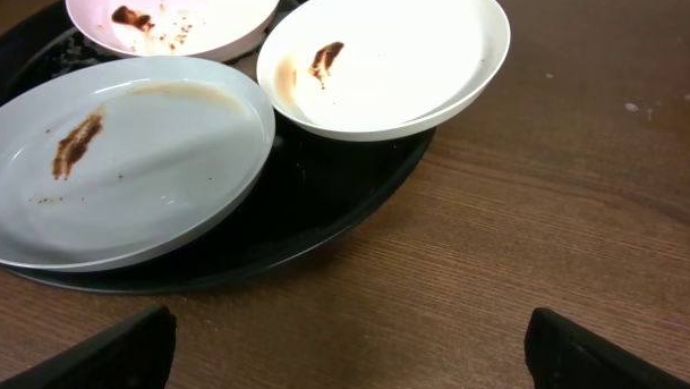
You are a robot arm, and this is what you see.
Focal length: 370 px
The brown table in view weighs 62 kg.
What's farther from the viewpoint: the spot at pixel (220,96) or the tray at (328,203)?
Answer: spot at pixel (220,96)
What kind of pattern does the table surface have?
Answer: It has a streaky brown wood-grain pattern.
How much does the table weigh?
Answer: The table weighs 62 kg.
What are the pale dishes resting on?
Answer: They are resting on a round-edged black tray.
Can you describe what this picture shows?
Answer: Three pale dishes with brown smears sit on a black tray on a brown wooden-looking table, with two dark gripper tips at the bottom of the view.
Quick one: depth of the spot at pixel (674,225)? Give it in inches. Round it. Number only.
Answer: 9
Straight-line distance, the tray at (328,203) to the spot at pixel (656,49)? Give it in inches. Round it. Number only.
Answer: 14
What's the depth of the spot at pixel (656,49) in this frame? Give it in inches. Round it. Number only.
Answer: 13
